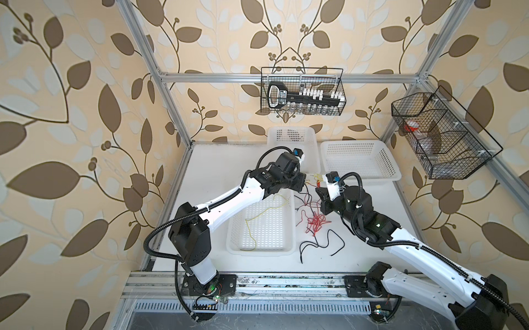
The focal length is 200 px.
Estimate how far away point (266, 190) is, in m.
0.557
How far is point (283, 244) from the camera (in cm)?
85.3
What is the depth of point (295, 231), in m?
0.787
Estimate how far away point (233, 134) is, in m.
1.213
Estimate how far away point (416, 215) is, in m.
0.969
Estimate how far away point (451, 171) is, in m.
0.654
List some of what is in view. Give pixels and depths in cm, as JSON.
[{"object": "yellow cable", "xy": [281, 206], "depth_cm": 94.9}, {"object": "aluminium base rail", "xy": [313, 286], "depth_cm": 76.3}, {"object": "red item in wire basket", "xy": [412, 129], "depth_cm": 82.5}]
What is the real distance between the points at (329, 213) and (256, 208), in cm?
38.2
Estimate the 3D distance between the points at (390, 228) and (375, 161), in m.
0.646
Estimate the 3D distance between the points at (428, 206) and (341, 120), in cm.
57.8
